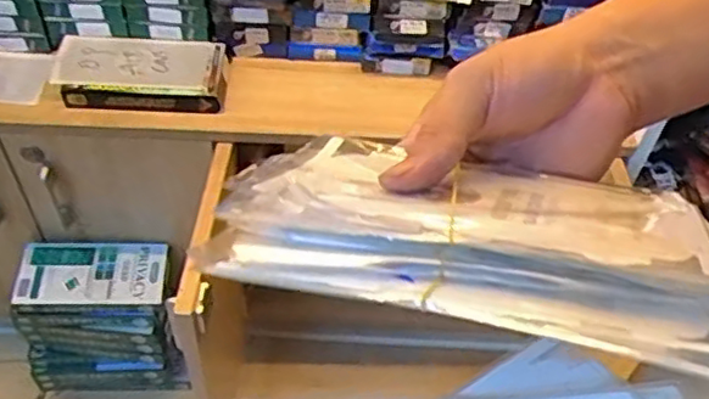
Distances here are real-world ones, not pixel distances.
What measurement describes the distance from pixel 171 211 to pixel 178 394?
1.114ft

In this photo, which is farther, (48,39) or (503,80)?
(48,39)

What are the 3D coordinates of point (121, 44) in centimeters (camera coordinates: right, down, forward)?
(-27.4, -18.3, 89.2)

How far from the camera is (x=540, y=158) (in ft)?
1.20

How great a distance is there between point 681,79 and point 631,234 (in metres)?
0.11

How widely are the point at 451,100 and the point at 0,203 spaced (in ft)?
2.57

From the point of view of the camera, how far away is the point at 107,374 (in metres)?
1.07

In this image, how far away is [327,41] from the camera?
2.934 feet

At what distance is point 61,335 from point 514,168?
2.692 feet

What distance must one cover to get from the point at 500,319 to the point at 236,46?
705 millimetres

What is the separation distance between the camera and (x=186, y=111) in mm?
858

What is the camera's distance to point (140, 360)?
104.5 centimetres

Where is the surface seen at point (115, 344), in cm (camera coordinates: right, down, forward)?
(-32.2, 19.6, 102.1)

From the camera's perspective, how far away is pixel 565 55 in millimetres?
356

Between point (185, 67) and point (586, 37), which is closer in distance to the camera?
point (586, 37)

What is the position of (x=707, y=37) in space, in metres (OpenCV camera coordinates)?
(0.166, -0.077, 0.357)

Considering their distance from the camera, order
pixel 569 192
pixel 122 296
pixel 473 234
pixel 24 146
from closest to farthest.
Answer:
pixel 473 234
pixel 569 192
pixel 24 146
pixel 122 296

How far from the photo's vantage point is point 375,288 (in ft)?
0.90

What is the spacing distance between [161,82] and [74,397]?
0.54m

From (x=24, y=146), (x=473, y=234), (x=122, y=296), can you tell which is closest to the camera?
(x=473, y=234)

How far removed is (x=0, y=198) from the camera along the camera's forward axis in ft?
3.12

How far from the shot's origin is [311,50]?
35.44 inches

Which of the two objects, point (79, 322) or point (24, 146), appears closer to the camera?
point (24, 146)
